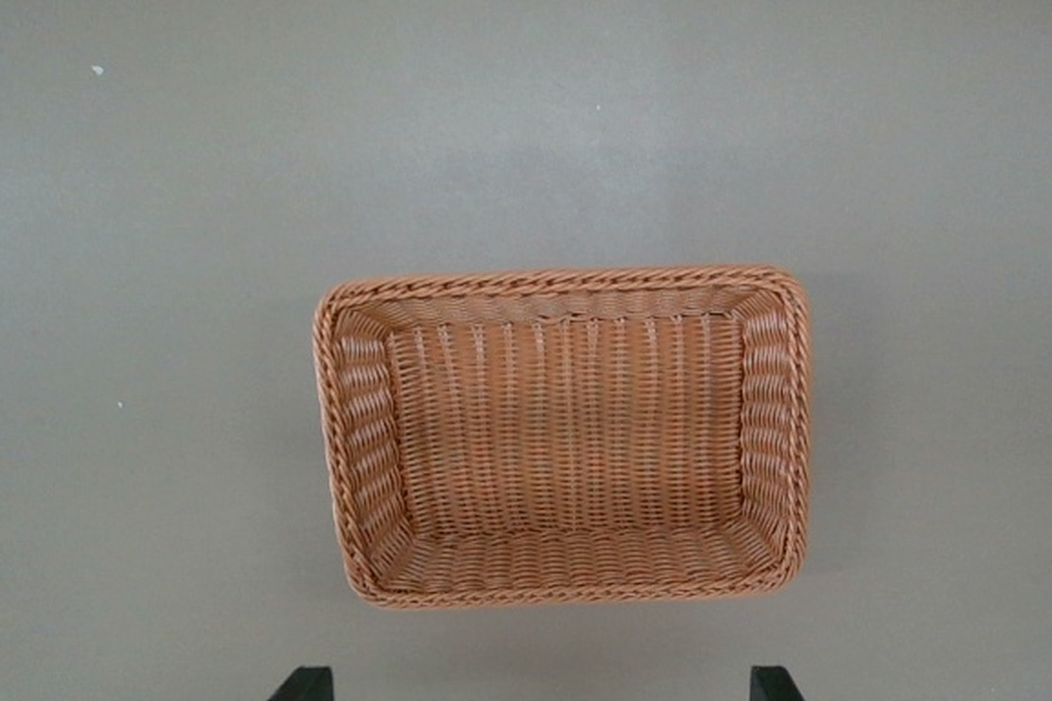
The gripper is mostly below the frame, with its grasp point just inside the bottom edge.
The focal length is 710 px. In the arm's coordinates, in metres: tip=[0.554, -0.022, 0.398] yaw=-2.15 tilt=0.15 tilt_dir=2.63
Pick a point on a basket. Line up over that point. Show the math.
Basket: pixel (559, 436)
Where the gripper would land: (568, 374)
Gap right in the picture ~ -0.009 m
Gap up in the picture ~ -0.049 m
Picture right, in the arm's axes = (cos(yaw), sin(yaw)) = (cos(-2.15), sin(-2.15)) = (-0.547, -0.837)
Picture up, in the arm's axes = (-sin(yaw), cos(yaw)) = (0.837, -0.547)
Move = gap right * picture right + gap up * picture up = -0.009 * (-0.547, -0.837) + (-0.049) * (0.837, -0.547) = (-0.036, 0.034) m
Target = tip + move = (0.554, -0.022) + (-0.036, 0.034) = (0.518, 0.012) m
Distance to move = sqrt((-0.036)**2 + 0.034**2) = 0.050 m
Lined up before moving (within 0.02 m)? 0.050 >= 0.02, so no
